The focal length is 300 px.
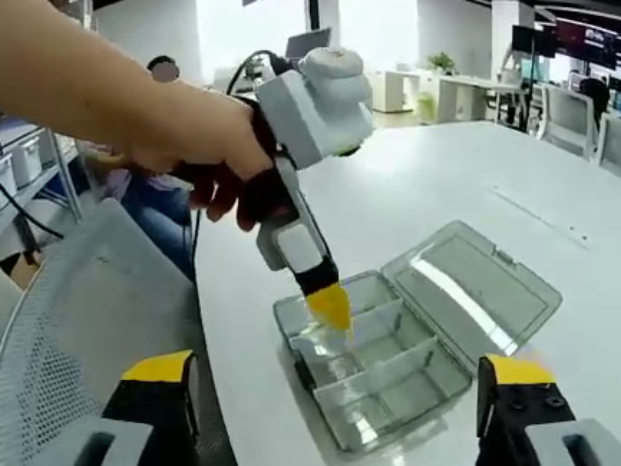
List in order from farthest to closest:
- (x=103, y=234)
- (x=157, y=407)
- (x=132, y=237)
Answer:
(x=132, y=237) > (x=103, y=234) > (x=157, y=407)

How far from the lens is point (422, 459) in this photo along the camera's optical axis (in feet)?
0.591

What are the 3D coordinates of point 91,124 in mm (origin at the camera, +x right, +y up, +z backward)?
(-132, 63, -136)

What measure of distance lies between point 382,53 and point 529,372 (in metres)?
4.889

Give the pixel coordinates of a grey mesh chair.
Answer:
[60, 320]

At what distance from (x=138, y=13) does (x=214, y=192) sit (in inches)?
170.23

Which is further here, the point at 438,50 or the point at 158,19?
the point at 438,50

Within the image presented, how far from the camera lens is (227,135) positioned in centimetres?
16.7

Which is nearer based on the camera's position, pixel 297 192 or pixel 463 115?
pixel 297 192

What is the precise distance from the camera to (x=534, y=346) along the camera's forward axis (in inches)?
9.63

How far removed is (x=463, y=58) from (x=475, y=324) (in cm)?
568.4

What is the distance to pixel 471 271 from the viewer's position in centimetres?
28.2

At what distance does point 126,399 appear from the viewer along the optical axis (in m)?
0.070

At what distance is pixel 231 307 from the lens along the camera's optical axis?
0.350 meters

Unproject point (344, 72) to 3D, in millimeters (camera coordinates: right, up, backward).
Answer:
(19, 95, -161)

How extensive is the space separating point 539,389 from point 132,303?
0.345m

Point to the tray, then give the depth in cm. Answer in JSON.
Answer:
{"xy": [383, 413], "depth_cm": 22.3}

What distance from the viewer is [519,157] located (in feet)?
2.373

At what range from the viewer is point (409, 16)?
146.11 inches
